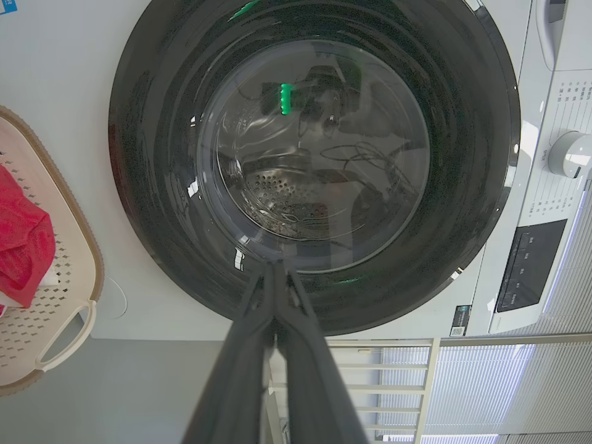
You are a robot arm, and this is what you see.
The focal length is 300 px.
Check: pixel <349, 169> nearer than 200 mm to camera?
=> Nope
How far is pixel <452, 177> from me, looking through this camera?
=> Approximately 35.3 cm
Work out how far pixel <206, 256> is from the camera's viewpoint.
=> Approximately 39.6 cm
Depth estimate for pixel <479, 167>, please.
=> Approximately 33.9 cm
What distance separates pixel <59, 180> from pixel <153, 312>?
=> Approximately 24.7 cm
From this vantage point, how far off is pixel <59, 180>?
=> Approximately 34.6 cm
